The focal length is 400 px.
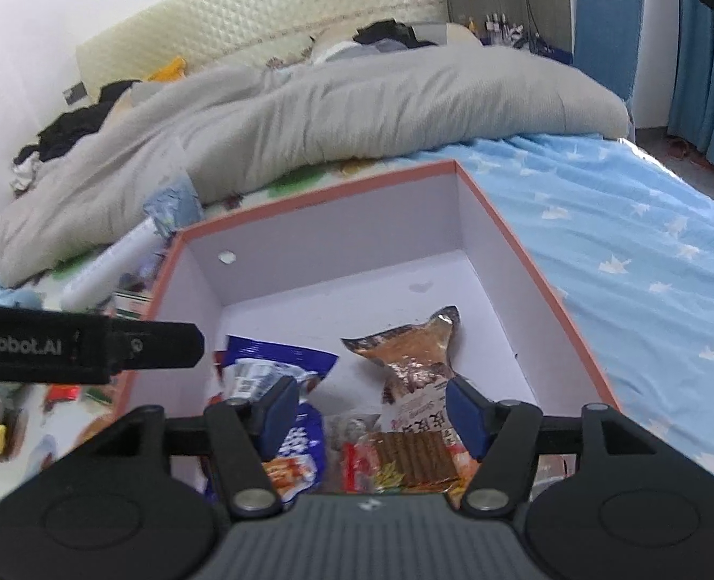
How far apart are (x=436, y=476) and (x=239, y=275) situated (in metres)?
0.314

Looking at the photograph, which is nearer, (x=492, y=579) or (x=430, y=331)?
(x=492, y=579)

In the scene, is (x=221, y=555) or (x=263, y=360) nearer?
(x=221, y=555)

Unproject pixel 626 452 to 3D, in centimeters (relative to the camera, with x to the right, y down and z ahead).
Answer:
(5.8, 3.5, 6.6)

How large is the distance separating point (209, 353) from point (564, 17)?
1.791 m

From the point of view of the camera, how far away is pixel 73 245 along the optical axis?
0.646m

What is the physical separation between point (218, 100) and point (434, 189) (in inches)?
24.94

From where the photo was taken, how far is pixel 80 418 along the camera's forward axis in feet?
1.261

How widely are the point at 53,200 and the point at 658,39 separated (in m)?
2.392

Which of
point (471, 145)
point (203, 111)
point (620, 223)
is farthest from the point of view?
point (203, 111)

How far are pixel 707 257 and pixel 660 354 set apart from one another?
0.633 ft

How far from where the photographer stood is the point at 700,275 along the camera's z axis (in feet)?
1.087

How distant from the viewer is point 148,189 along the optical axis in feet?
2.063

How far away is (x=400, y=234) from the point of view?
0.430 metres

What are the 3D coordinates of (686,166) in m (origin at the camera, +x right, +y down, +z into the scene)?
(1.624, -0.617, 1.388)

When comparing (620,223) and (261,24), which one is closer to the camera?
(620,223)

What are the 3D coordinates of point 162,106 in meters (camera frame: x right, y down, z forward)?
(-0.433, -0.402, 0.733)

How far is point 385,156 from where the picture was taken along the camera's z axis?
652 mm

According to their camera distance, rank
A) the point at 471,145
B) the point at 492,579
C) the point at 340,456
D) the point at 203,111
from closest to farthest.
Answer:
the point at 492,579, the point at 340,456, the point at 471,145, the point at 203,111

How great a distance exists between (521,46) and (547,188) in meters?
1.430

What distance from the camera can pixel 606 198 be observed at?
45.6 cm

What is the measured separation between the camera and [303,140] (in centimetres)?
63.5

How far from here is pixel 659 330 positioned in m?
0.303
